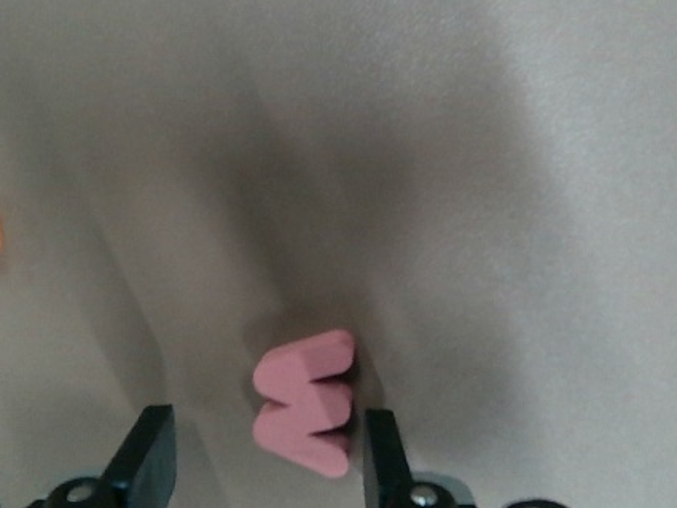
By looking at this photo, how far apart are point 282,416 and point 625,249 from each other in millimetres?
92

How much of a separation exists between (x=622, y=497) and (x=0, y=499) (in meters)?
0.168

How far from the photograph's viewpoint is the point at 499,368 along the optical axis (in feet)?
0.510

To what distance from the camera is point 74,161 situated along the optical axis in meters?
0.150

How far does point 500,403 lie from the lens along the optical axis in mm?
158

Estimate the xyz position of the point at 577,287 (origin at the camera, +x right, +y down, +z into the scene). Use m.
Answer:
(0.057, 0.008, 0.150)

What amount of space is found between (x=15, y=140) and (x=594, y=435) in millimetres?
163

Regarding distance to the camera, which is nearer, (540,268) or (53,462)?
(540,268)

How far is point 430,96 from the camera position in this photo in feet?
0.465

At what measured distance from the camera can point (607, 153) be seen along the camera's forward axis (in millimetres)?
142

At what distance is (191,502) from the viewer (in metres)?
0.170

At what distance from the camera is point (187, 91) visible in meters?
0.145

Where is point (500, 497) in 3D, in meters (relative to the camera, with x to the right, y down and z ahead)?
(0.042, 0.062, 0.164)

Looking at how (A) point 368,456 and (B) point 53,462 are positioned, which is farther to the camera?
(B) point 53,462

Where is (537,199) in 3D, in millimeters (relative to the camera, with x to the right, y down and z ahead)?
(46, -13, 146)

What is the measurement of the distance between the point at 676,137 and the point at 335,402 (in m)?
0.100

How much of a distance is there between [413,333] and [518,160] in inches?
1.92

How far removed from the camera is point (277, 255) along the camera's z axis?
153 mm

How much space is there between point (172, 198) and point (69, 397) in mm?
63

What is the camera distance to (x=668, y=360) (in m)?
0.152
